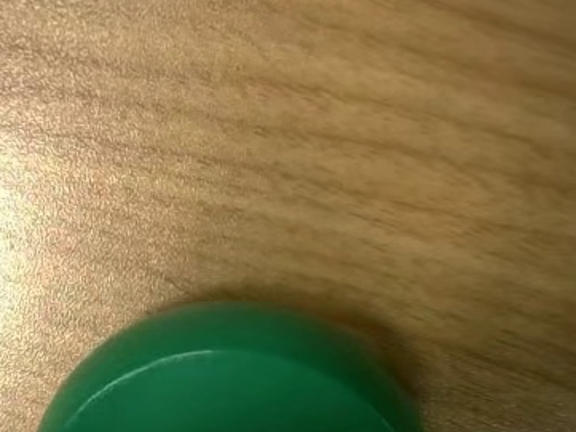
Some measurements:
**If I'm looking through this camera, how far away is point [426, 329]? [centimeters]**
~9.5cm

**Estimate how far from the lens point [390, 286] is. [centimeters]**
~9.4cm

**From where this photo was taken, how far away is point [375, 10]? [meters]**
~0.090m

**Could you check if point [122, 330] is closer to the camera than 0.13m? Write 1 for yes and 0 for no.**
1

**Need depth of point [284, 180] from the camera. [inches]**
~3.6in

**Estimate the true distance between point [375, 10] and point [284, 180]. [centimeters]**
~2.6cm

